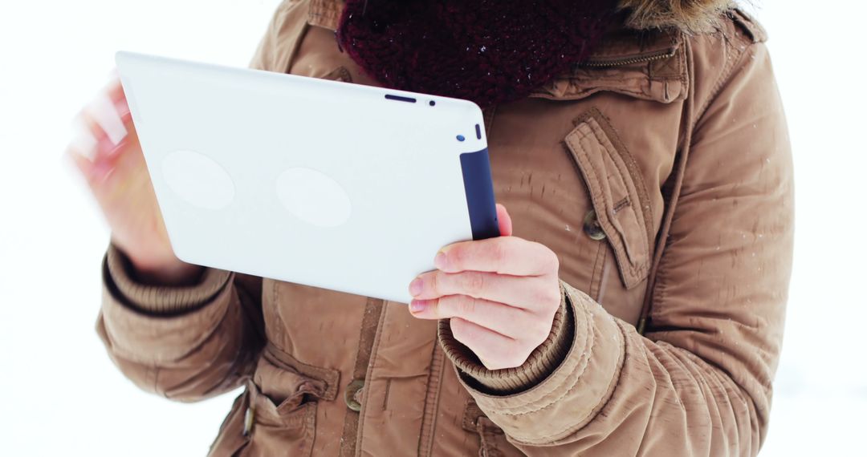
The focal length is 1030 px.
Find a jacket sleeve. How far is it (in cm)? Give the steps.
Location: (181, 329)
Edge pixels: (99, 313), (261, 347)
Size in pixels = √((261 − 99)² + (347 − 313)²) = 166 px
Actual size ≈ 13.1 cm
Distance from the camera = focal length × actual size ÷ size in pixels = 1030 × 13.1 ÷ 166 = 81.3 cm
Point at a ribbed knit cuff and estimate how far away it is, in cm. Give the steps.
Location: (519, 373)
Edge pixels: (458, 370), (571, 340)
Size in pixels = √((571 − 458)² + (370 − 340)²) = 117 px
Actual size ≈ 7.4 cm
Distance from the camera = focal length × actual size ÷ size in pixels = 1030 × 7.4 ÷ 117 = 65.1 cm
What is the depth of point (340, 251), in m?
0.65
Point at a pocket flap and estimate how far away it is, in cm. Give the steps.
Location: (614, 193)
Edge pixels: (588, 111), (643, 278)
Size in pixels = √((643 − 588)² + (278 − 111)²) = 176 px
Actual size ≈ 12.8 cm
Distance from the camera = focal length × actual size ÷ size in pixels = 1030 × 12.8 ÷ 176 = 74.9 cm
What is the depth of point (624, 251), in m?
0.75
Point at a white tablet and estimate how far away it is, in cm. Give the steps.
Location: (307, 173)
Edge pixels: (139, 134), (495, 215)
Size in pixels = √((495 − 139)² + (215 − 134)²) = 365 px
Actual size ≈ 21.7 cm
Distance from the camera = focal length × actual size ÷ size in pixels = 1030 × 21.7 ÷ 365 = 61.2 cm
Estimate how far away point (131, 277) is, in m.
0.76
